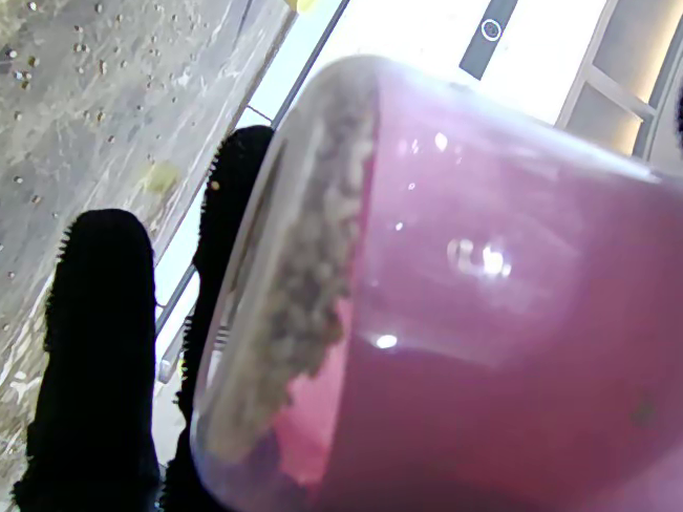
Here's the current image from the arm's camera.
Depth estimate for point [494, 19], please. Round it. Estimated at 74 cm.
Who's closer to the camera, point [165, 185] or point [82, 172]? Closer: point [82, 172]
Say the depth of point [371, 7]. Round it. Depth: 70 cm.
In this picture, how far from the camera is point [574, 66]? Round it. Around 76 cm.
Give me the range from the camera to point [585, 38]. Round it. 77 cm.
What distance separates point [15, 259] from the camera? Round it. 25 cm.
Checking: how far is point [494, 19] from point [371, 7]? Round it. It's about 17 cm.
